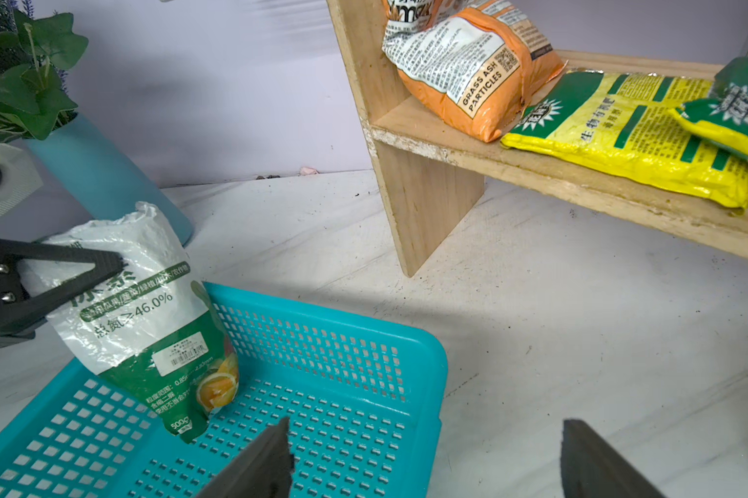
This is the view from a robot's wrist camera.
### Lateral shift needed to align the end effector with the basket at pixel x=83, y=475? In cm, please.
left 33 centimetres

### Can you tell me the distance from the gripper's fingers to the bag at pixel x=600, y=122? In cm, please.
21 centimetres

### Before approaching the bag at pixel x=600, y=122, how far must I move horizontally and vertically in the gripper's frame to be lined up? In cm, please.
right 11 centimetres, up 6 centimetres

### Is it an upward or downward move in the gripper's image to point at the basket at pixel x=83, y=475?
down

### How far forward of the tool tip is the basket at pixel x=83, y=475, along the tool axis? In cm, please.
13 centimetres

